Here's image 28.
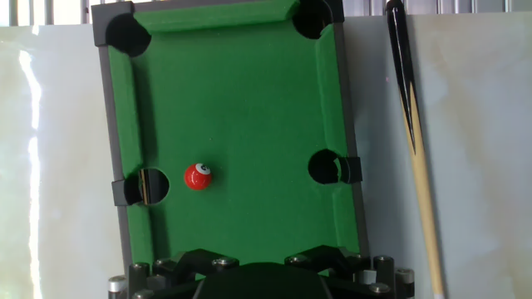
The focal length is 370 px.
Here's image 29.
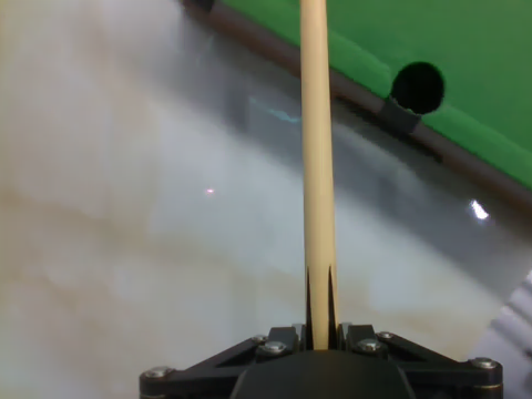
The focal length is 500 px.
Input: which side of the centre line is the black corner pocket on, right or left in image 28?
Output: left
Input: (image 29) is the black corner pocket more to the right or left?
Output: right
